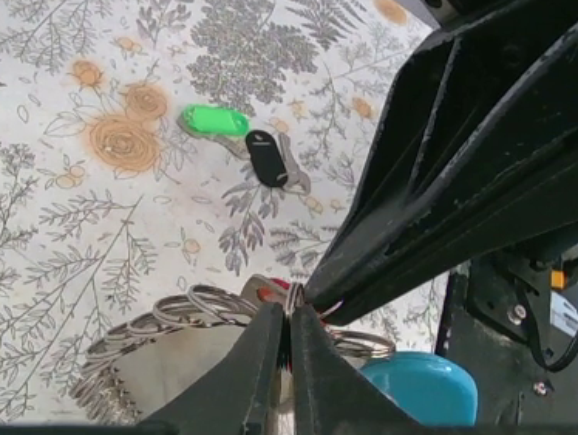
Does pixel (424, 271) lie beyond 300 millimetres of the camera? Write 1 for yes and 0 for no.
0
What distance is there between pixel (424, 271) and pixel (518, 276)? Reply in plain English.
331 millimetres
I want to know how far pixel (385, 363) is from pixel (547, 288). Reply in plain English.
Roughly 338 millimetres in a straight line.
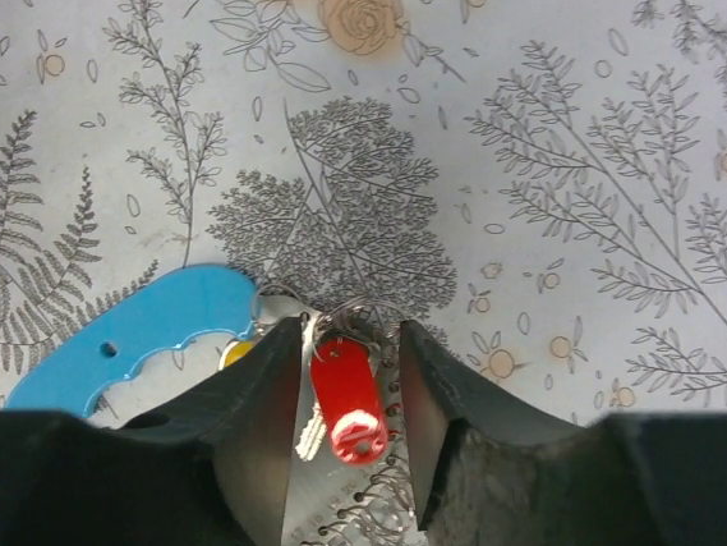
Does pixel (1, 186) lie beyond 400 millimetres of the camera? Write 1 for yes and 0 for no.
0
What distance is there between pixel (274, 124) and pixel (516, 82)? Reply in plain English.
92 millimetres
I want to know how far pixel (518, 1) is from pixel (403, 377). Reply in plain English.
Roughly 144 millimetres in a straight line.
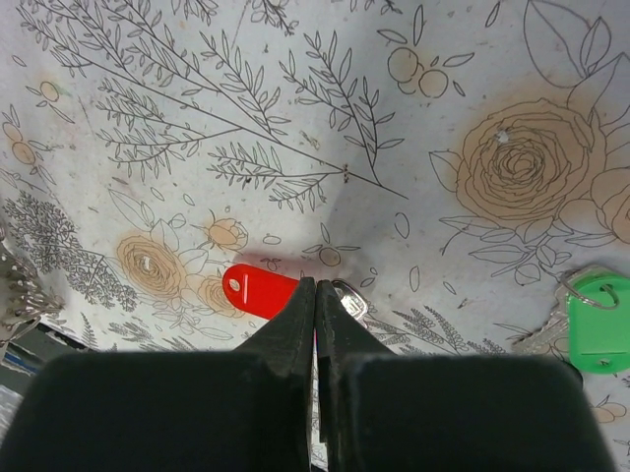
Does pixel (88, 139) lie beyond 81 millimetres of the camera? Write 1 for yes and 0 for no.
1
What distance is there between pixel (213, 204) and pixel (88, 139)? Reply in plain English.
60 millimetres
I want to know how far pixel (494, 129) is from pixel (553, 173). Reply in plain English.
Roughly 23 millimetres in a straight line.
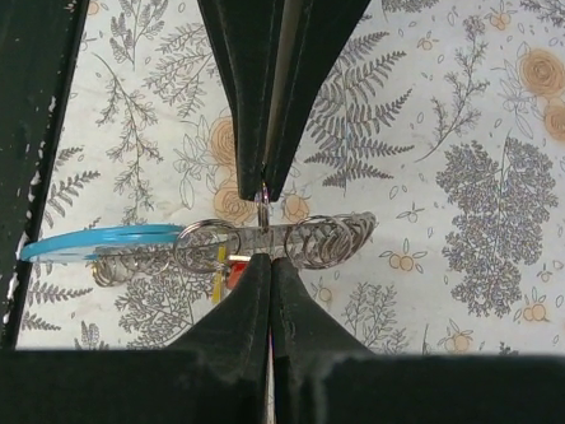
Does pixel (152, 185) lie beyond 100 millimetres of the camera? Write 1 for yes and 0 for no.
1
What distance is there between pixel (552, 152) and pixel (508, 213)? Reply in plain English.
61 millimetres
I want to know how far pixel (124, 168) is from pixel (232, 252). Reply in plain English.
Roughly 177 millimetres in a straight line.
